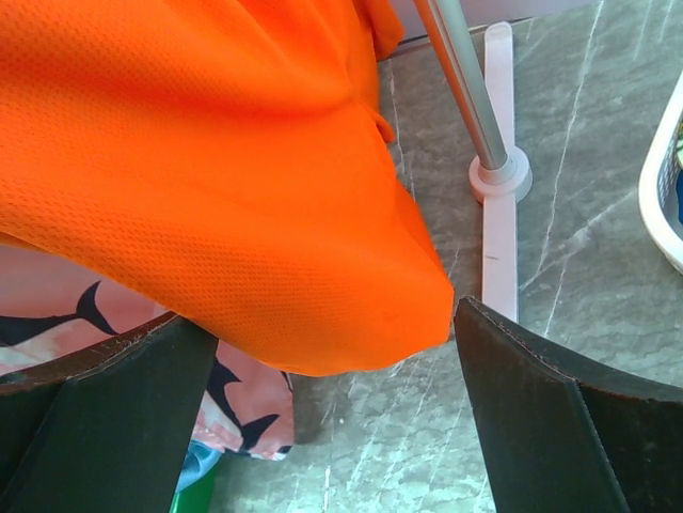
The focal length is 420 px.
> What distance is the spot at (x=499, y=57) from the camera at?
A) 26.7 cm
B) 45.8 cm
B) 45.8 cm
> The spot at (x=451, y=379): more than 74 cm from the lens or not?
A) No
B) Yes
A) No
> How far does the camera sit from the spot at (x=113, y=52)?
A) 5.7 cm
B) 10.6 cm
B) 10.6 cm
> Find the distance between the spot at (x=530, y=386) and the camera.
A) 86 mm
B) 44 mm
A) 86 mm
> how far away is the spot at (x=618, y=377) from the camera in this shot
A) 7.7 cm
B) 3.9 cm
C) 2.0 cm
A) 7.7 cm
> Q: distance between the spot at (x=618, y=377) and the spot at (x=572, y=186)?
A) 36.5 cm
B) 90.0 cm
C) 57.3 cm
A) 36.5 cm
